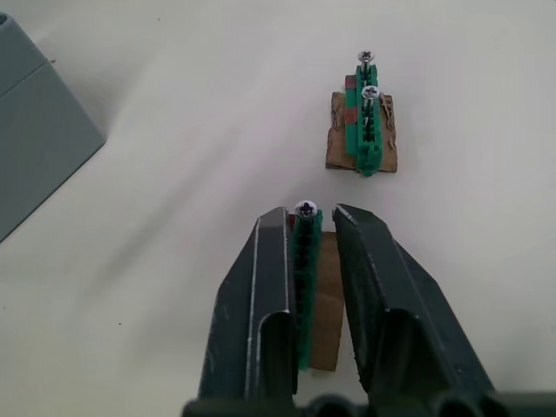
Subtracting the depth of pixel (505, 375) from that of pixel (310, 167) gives four centimetres.
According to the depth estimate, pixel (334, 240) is twelve centimetres from the camera.
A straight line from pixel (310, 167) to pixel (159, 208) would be six centimetres long.
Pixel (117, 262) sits twelve centimetres from the camera.
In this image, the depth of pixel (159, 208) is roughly thirteen centimetres.
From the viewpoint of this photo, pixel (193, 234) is thirteen centimetres away.
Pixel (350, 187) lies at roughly thirteen centimetres from the camera.
